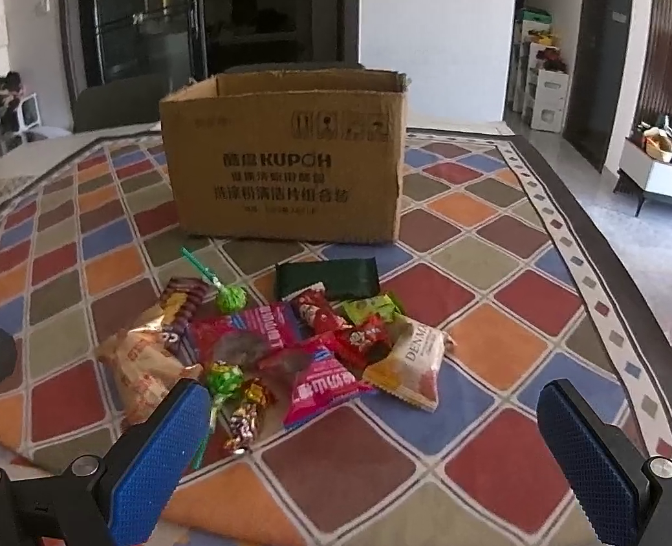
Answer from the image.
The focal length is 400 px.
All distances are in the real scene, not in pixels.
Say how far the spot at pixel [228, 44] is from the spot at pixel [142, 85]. about 2617 mm
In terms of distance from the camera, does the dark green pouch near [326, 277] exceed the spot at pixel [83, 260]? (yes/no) no
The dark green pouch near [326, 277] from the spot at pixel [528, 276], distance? about 185 mm
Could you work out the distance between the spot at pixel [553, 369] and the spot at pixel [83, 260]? about 474 mm
